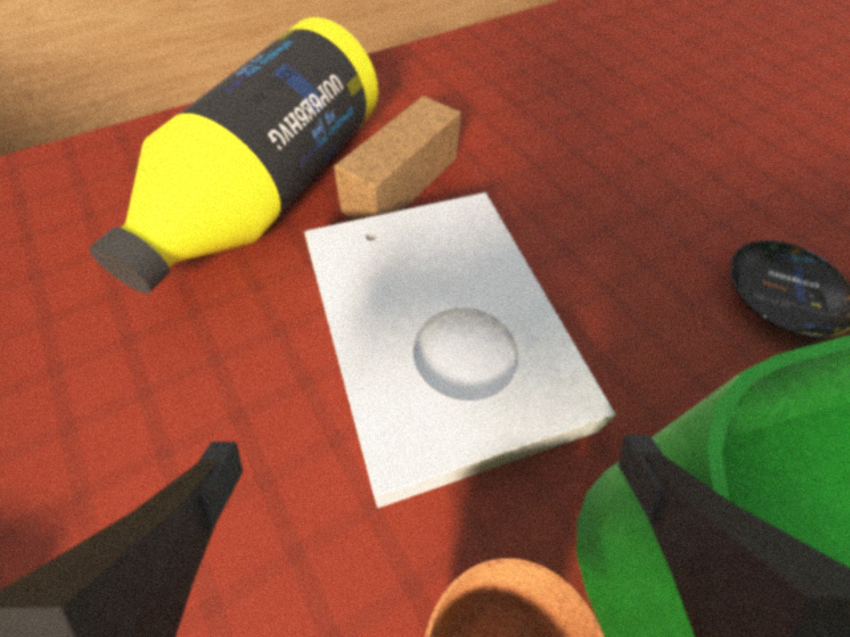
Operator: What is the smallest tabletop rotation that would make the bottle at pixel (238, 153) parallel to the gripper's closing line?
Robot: 64 deg
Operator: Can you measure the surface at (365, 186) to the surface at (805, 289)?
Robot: 250 millimeters
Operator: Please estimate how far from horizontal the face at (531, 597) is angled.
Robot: 80 deg
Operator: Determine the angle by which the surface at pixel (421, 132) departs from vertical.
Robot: 90 deg
